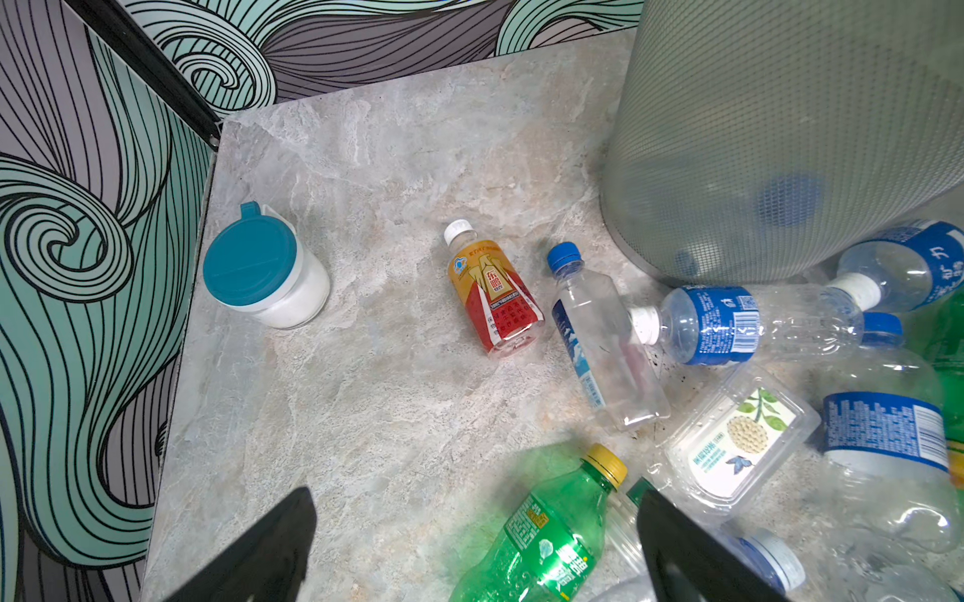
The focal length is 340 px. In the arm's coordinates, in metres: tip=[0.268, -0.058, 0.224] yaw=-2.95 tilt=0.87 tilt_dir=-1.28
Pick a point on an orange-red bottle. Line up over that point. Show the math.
Orange-red bottle: pixel (492, 297)
Where the gripper would land: (501, 475)
Gap right in the image ≈ 0.000 m
Gap up in the image ≈ 0.131 m
Image right, in the arm's axes = (cos(yaw), sin(yaw)) = (cos(-2.95), sin(-2.95)) = (-0.982, -0.190)
Image up, in the arm's axes = (-sin(yaw), cos(yaw)) = (0.190, -0.982)
Move = gap right × image right + gap up × image up = 0.000 × (-0.982, -0.190) + 0.131 × (0.190, -0.982) = (0.025, -0.129) m
New position = tip + move = (0.268, -0.058) + (0.025, -0.129) = (0.293, -0.187) m
Length of the move = √(0.025² + (-0.129)²) = 0.131 m
Lined up before the move (within 0.02 m)? 0.131 ≥ 0.02, so no
